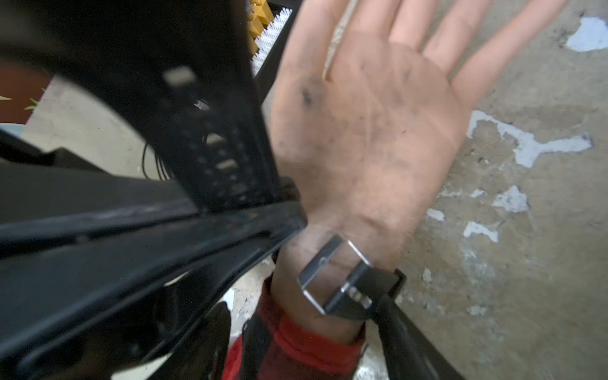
range to the spot at pixel (447, 94) (meters) = 0.093
the spot at pixel (238, 318)/the spot at pixel (383, 31) farther from lens = spot at pixel (238, 318)
the spot at pixel (547, 351) distance to camera (meters) = 0.103
camera-to-spot at pixel (475, 68) distance (meters) = 0.092
depth to the spot at pixel (381, 313) (meters) = 0.090
measured distance the spot at pixel (238, 318) to the spot at pixel (381, 313) (meters) = 0.114
